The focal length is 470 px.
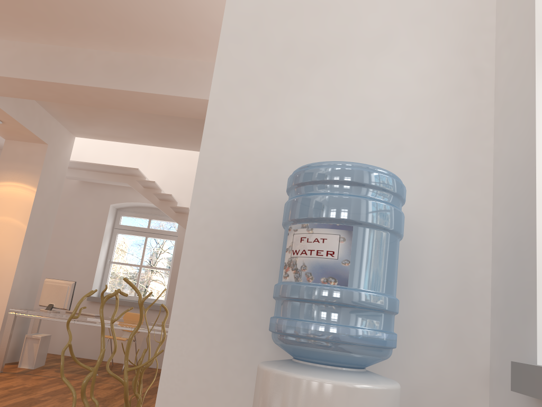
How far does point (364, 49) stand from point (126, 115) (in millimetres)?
4970

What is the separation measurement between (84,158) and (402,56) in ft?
25.6

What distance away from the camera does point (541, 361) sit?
133 cm

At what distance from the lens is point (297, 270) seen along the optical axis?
132 cm

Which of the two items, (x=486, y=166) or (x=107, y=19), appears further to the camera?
(x=107, y=19)

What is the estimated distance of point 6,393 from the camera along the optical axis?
455 centimetres

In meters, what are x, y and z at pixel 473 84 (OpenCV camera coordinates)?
(0.81, -0.47, 1.87)

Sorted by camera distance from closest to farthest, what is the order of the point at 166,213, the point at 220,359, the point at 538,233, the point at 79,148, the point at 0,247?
1. the point at 538,233
2. the point at 220,359
3. the point at 0,247
4. the point at 166,213
5. the point at 79,148

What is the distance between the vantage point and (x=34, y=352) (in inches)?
242

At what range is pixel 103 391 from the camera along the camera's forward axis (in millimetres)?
5245

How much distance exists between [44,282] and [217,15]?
4436 millimetres

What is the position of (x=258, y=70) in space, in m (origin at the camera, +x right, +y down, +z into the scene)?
(-0.05, -0.54, 1.90)

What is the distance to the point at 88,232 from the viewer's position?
27.2ft

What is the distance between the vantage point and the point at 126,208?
8737 mm

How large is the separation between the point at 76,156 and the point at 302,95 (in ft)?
25.3

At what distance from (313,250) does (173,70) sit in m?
3.77

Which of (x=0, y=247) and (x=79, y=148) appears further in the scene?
(x=79, y=148)

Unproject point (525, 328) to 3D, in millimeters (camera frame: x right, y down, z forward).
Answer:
(764, 374, 1410)

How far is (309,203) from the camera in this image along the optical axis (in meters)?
1.35

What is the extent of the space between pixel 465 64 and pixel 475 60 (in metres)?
0.05

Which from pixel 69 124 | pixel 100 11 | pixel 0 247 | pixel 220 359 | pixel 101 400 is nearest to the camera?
pixel 220 359

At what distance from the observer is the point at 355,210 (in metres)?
1.30

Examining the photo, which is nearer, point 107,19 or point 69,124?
point 107,19
